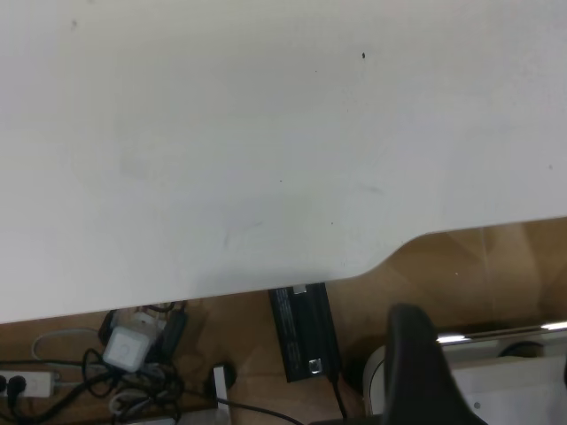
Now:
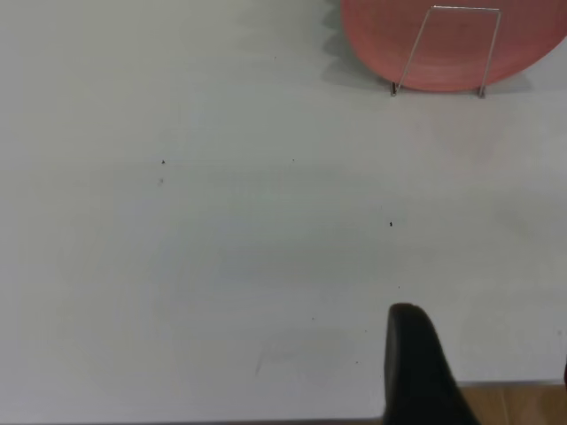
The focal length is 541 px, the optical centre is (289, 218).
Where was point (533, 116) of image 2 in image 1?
out of view
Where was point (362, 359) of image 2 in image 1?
[339, 219]
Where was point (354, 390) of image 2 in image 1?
[332, 252]
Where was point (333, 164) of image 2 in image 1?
out of view
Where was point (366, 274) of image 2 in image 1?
[338, 123]
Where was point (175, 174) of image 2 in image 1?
[93, 13]
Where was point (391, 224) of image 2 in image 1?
[364, 56]
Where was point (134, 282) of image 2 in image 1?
[71, 157]
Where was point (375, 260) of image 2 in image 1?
[347, 105]
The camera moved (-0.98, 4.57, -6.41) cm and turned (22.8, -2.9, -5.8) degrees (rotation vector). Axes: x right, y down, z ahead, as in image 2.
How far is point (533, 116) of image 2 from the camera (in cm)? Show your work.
Match in image 1: out of view, so can't triangulate
Depth ≈ 52.0 cm
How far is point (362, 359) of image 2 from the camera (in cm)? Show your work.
Match in image 1: (339, 219)
Lens distortion: small
Without the rotation = (339, 219) rotated by (-22.8, 2.9, 5.8) degrees = (361, 454)
Shift in y = 454 − 359 = 95 px
Pixels from centre = 454 − 218 = 236 px
Depth = (focal length × move down − pixels from centre × move ahead) ÷ shift = (541 × 4.57 − 236 × (-6.41)) ÷ 95 = (2472.37 − (-1512.76)) ÷ 95 = 3985.13 ÷ 95 = 41.9 cm
